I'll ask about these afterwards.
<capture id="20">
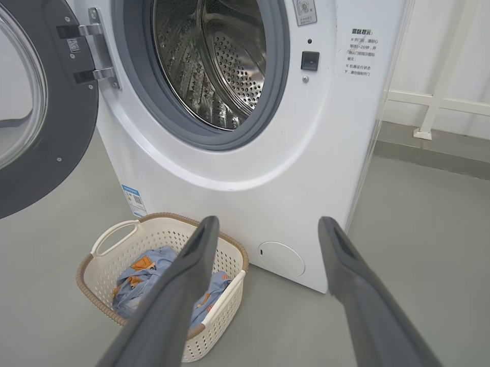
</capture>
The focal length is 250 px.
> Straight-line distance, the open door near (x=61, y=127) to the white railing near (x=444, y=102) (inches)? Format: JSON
{"value_in": 45.4}
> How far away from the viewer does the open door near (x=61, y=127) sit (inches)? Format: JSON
{"value_in": 17.3}
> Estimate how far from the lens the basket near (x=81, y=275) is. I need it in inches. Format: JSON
{"value_in": 17.2}
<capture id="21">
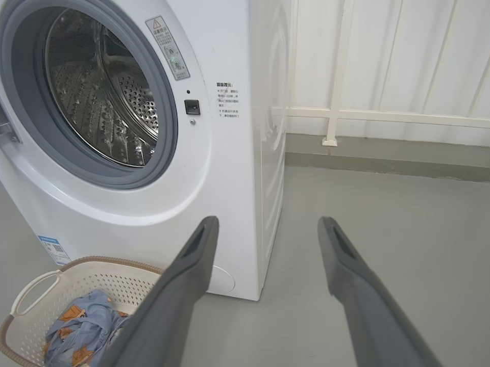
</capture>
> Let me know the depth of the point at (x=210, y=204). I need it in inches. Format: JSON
{"value_in": 17.4}
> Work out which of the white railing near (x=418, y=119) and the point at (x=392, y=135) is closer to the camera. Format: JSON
{"value": "white railing near (x=418, y=119)"}
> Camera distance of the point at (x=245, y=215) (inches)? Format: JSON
{"value_in": 17.1}
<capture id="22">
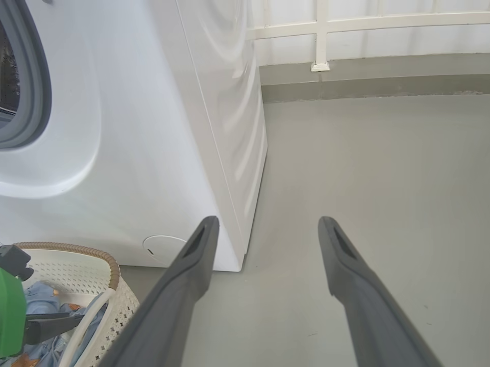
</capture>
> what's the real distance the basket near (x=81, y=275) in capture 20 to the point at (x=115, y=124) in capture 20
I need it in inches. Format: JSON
{"value_in": 11.7}
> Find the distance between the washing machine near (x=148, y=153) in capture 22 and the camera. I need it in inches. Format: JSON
{"value_in": 11.0}
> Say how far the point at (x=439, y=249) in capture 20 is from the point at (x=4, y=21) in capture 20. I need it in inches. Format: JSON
{"value_in": 37.2}
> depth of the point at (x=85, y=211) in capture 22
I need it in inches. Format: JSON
{"value_in": 15.1}
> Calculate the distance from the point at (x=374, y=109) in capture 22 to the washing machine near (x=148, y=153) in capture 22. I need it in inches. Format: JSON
{"value_in": 31.5}
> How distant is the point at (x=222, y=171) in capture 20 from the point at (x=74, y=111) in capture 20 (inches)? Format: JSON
{"value_in": 10.8}
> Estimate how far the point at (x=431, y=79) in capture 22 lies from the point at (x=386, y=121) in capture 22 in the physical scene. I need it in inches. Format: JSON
{"value_in": 10.7}
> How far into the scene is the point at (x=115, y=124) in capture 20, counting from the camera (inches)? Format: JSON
{"value_in": 21.2}
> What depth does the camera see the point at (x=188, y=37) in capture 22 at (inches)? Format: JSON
{"value_in": 9.3}
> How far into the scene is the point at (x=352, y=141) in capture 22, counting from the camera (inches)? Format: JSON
{"value_in": 27.9}
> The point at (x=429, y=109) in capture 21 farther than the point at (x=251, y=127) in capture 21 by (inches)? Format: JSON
{"value_in": 25.6}
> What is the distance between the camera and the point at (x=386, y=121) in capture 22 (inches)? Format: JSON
{"value_in": 30.1}
